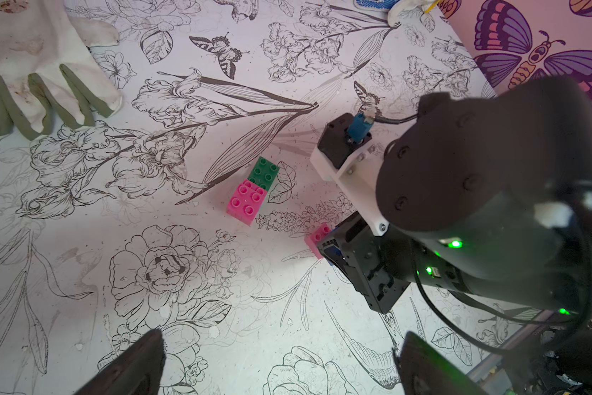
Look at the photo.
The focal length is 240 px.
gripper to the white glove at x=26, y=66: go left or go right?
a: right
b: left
b
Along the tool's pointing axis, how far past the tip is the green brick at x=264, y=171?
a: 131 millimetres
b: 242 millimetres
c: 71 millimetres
b
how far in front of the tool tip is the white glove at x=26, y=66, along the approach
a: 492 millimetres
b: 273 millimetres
b
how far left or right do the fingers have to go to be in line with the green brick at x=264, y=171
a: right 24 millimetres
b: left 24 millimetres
b
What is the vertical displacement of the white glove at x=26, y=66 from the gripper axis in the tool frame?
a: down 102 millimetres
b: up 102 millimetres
b
